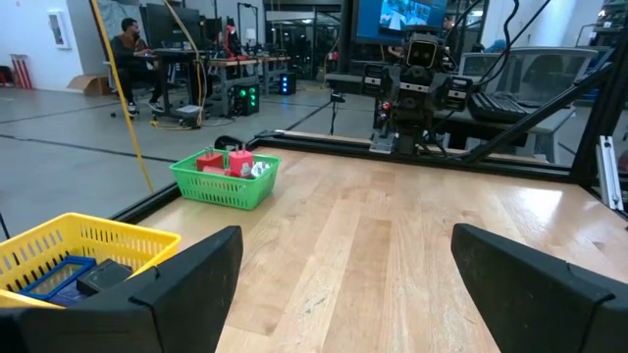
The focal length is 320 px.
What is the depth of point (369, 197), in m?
0.565
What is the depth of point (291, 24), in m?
5.001
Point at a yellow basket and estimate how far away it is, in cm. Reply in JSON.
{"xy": [77, 234], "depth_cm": 35.6}
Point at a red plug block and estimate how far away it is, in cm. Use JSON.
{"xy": [210, 160], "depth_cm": 54.3}
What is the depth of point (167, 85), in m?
4.283
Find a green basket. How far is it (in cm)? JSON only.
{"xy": [210, 187], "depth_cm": 50.0}
